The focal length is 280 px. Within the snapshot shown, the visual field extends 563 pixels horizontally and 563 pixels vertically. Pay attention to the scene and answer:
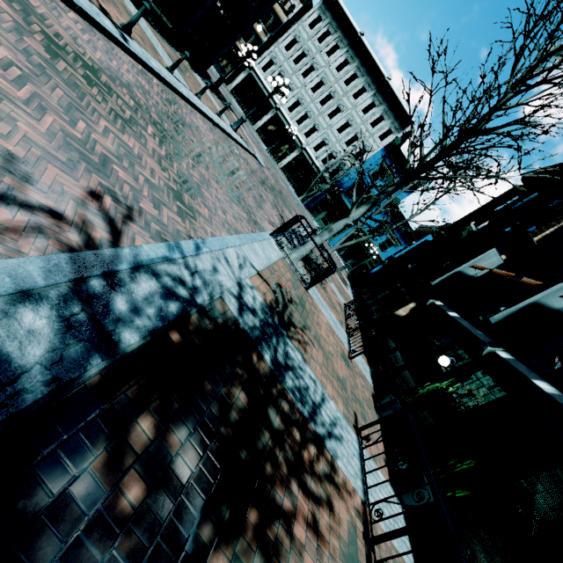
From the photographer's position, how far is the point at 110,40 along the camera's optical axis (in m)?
6.34

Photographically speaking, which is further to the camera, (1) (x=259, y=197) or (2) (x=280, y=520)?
(1) (x=259, y=197)

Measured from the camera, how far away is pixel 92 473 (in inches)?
61.6

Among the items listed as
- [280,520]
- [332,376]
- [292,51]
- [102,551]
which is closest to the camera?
[102,551]

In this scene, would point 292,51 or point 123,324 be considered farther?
point 292,51

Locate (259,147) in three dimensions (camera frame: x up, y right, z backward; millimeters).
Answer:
(11966, -2001, -25109)

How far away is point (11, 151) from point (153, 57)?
28.0 ft

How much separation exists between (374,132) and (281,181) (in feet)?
39.7

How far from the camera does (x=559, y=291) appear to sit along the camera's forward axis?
7.50 m

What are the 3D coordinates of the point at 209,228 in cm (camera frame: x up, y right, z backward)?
(99, -133, -522)

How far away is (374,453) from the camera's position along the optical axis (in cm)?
568

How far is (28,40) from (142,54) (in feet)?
16.3

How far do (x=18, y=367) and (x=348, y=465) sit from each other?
4.39 m

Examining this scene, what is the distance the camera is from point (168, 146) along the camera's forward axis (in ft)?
18.9

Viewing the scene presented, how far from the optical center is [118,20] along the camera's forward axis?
24.5 feet

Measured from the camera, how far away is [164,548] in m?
1.66

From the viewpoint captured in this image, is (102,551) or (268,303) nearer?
(102,551)

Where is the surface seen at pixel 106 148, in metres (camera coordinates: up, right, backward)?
(1.77, -2.33, -3.73)

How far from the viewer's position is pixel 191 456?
2.13 metres

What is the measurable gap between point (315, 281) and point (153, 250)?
6331mm

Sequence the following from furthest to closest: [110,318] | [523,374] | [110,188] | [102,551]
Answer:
[523,374], [110,188], [110,318], [102,551]

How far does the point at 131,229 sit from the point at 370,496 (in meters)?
5.14

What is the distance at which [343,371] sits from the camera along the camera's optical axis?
710 cm
